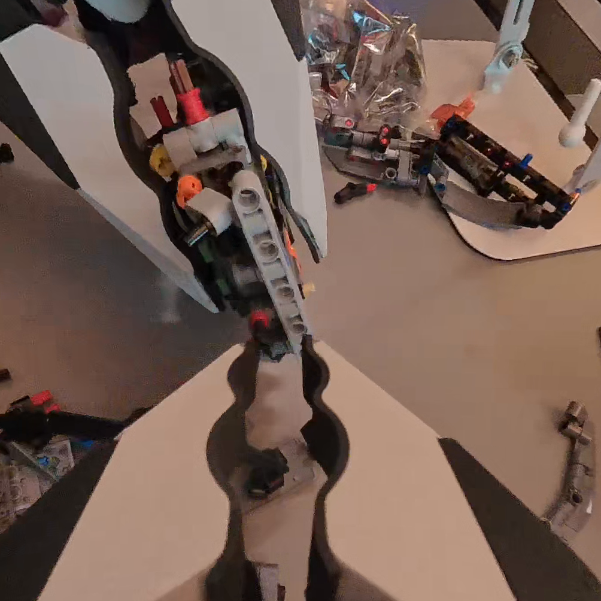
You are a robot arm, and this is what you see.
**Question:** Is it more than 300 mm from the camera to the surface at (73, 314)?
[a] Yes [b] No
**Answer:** [b] No

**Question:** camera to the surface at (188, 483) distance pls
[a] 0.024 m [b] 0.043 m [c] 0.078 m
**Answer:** [c] 0.078 m

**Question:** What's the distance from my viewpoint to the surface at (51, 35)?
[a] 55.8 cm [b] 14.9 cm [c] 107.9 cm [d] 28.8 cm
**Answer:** [b] 14.9 cm

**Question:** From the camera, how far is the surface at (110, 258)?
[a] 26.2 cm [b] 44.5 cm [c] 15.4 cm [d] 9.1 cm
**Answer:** [a] 26.2 cm

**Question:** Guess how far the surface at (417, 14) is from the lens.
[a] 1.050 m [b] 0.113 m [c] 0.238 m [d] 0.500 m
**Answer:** [d] 0.500 m

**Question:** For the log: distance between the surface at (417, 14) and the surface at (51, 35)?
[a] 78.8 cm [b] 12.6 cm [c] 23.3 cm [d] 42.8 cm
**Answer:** [d] 42.8 cm

